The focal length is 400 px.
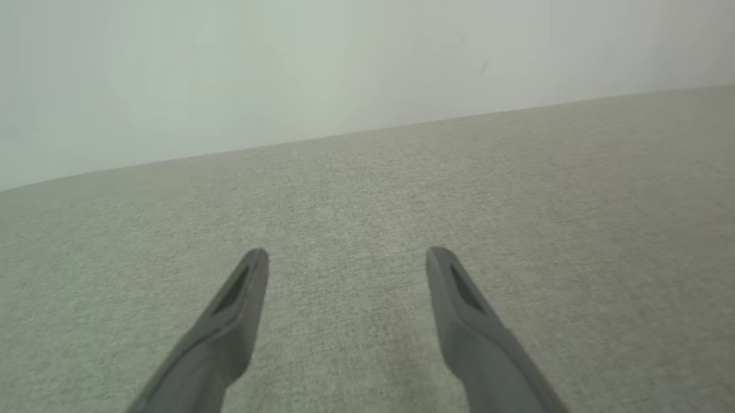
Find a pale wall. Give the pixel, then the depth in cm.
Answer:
[230, 38], 45.2 cm

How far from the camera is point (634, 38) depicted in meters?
0.56

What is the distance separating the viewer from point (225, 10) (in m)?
0.44

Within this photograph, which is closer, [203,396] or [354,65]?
[203,396]

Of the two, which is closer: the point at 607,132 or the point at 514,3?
the point at 607,132

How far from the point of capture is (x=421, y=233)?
0.658 feet

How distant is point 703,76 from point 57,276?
2.685 ft

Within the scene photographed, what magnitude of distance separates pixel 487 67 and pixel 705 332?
0.46 meters

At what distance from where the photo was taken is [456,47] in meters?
0.52

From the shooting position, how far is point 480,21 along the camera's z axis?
50.8 centimetres

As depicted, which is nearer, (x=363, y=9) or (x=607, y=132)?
(x=607, y=132)

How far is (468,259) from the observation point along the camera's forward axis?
0.18m

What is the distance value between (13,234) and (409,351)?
271mm

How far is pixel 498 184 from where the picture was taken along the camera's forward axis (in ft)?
0.78

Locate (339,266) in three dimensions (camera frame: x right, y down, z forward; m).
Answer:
(-0.013, 0.028, 0.183)

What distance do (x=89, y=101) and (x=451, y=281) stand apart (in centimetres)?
51.0

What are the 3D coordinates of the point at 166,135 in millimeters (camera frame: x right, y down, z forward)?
(-249, -89, 481)

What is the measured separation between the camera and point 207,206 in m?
0.24
